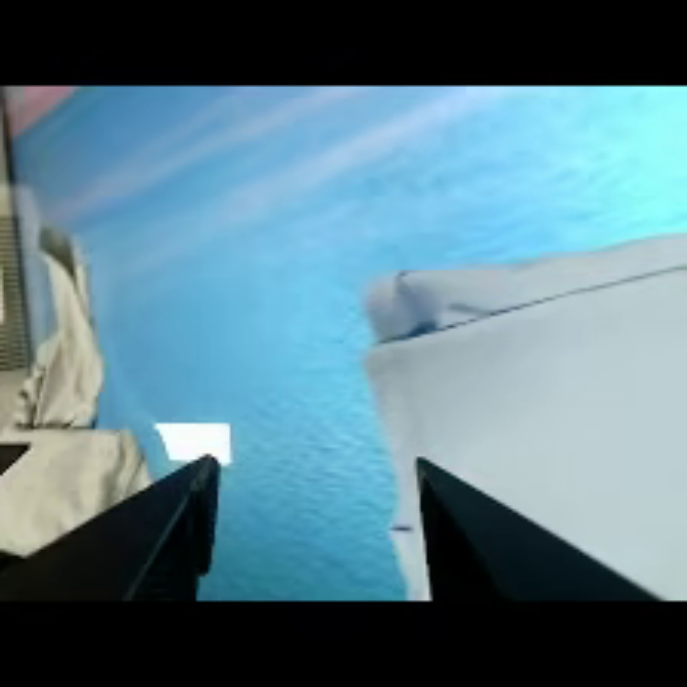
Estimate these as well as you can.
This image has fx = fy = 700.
1. Distance of the surface at (424,372) from the lens, in cm?
42.0
2. For the surface at (538,495) and the surface at (452,522), how much farther from the camera is the first, in cm?
23.7
3. What distance is the surface at (403,302) from the camera at, in cm?
43.2
4. Which object has the greater depth, the surface at (148,476) or the surface at (535,341)?
surface at (148,476)
5. So how far is the surface at (538,495) from the surface at (424,372), in cm?
9.7
6. How far away does the surface at (571,470) sit from the point where this was shot, in cm?
35.7
7. How far is the surface at (535,341) away from the surface at (148,476), in cm?
41.3
